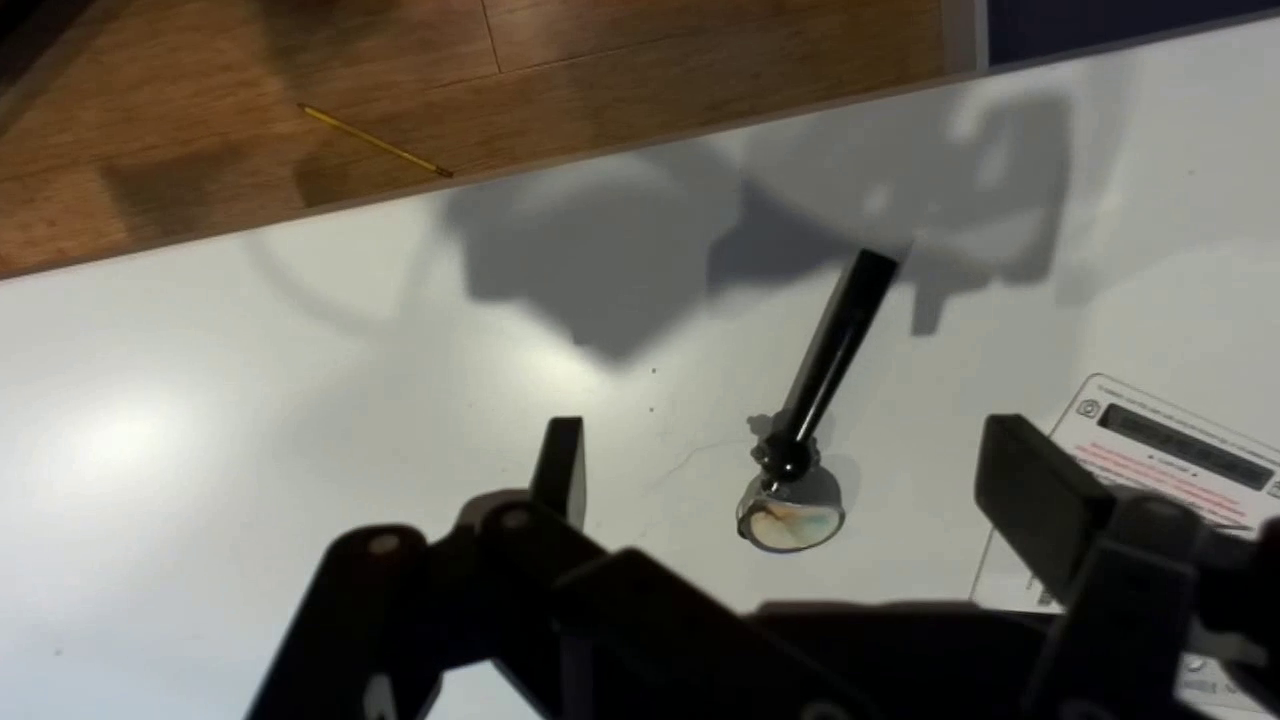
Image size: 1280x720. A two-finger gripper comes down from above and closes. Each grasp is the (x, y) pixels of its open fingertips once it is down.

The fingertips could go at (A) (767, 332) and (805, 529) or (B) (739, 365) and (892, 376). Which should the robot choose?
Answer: B

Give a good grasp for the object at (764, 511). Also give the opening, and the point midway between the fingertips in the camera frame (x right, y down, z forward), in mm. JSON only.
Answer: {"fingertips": [[727, 404], [861, 410]], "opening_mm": 40, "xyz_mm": [43, 12, 211]}

